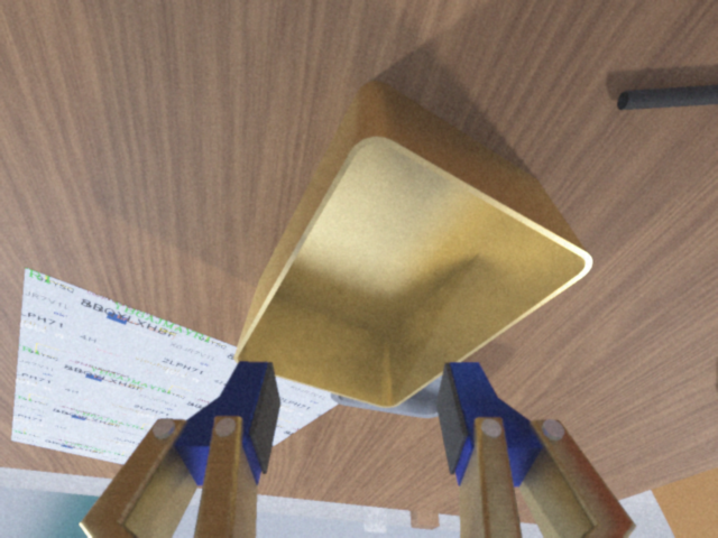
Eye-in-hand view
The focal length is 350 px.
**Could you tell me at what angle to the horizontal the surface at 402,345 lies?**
approximately 90°

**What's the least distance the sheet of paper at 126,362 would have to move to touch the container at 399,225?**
approximately 6 cm

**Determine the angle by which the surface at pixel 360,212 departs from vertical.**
approximately 90°

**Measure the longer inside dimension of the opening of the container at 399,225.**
approximately 12 cm

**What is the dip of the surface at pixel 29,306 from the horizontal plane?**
approximately 0°

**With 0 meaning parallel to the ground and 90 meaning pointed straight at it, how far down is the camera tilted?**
approximately 47°

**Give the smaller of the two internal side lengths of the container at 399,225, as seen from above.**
approximately 8 cm

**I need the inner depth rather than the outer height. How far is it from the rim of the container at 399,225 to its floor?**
approximately 4 cm

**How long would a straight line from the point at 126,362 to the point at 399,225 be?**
approximately 22 cm

